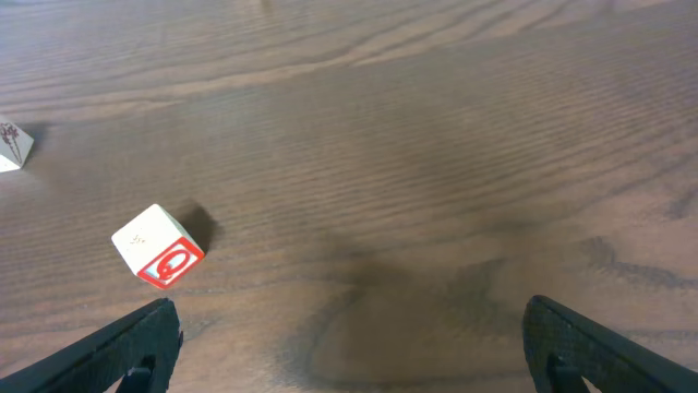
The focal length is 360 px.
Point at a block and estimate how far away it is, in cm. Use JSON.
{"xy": [160, 252], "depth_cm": 18.7}
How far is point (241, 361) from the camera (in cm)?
18.0
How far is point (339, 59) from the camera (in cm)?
29.4
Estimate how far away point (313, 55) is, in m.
0.299
